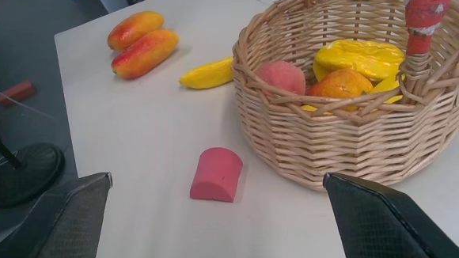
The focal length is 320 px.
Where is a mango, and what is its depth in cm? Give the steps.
Pixel: (155, 46)
Edges: (117, 74), (174, 33)
Size in the image = sqrt((174 - 117)**2 + (74 - 33)**2) = 70 px
Physical size ~ 11.0 cm
Depth = focal length * physical size / size in the image = 320 * 11.0 / 70 = 50.3 cm
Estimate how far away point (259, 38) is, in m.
0.327
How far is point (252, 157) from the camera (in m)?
0.328
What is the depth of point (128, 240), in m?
0.295
